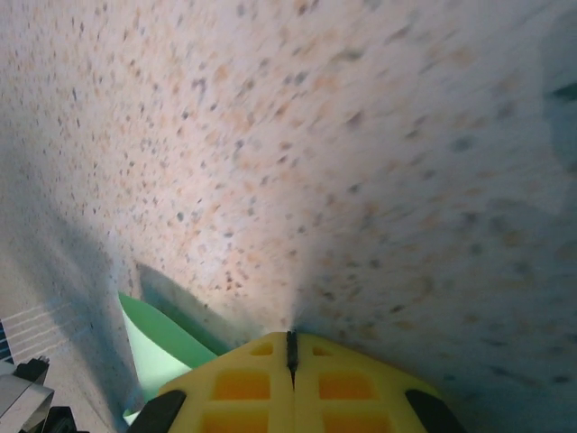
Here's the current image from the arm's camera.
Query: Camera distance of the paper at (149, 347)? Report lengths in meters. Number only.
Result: 0.124
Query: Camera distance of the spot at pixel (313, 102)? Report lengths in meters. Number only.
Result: 0.072
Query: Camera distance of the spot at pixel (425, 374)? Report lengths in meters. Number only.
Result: 0.071
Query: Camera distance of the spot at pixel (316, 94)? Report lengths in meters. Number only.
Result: 0.071
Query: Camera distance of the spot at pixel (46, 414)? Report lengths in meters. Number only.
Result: 0.173
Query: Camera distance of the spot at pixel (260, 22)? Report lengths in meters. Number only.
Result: 0.075
